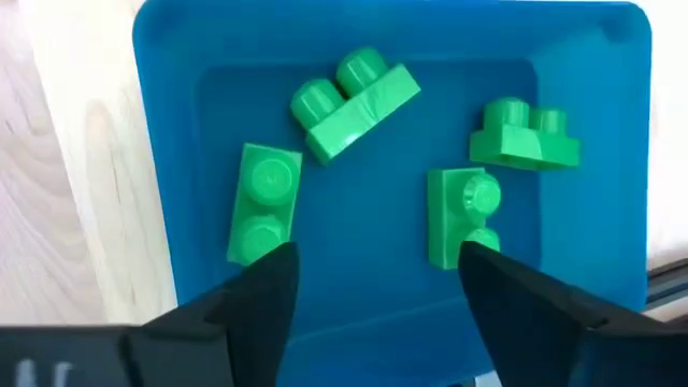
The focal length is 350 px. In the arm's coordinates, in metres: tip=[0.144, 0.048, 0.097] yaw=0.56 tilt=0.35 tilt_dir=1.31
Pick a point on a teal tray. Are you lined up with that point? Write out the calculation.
Teal tray: pixel (172, 161)
Going straight down, the gripper lands at: (319, 205)
Error right in the picture ≈ -0.072 m
Error up in the picture ≈ 0.028 m
Picture right, in the arm's axes = (cos(yaw), sin(yaw)) = (cos(0.56), sin(0.56)) = (0.847, 0.531)
Picture up, in the arm's axes = (-sin(yaw), cos(yaw)) = (-0.531, 0.847)
Move = error right × picture right + error up × picture up = -0.072 × (0.847, 0.531) + 0.028 × (-0.531, 0.847) = (-0.076, -0.015) m
Target = tip + move = (0.144, 0.048) + (-0.076, -0.015) = (0.068, 0.033) m
Distance to move = √((-0.076)² + (-0.015)²) = 0.077 m
Lined up (within 0.02 m)? 0.077 ≥ 0.02, so no
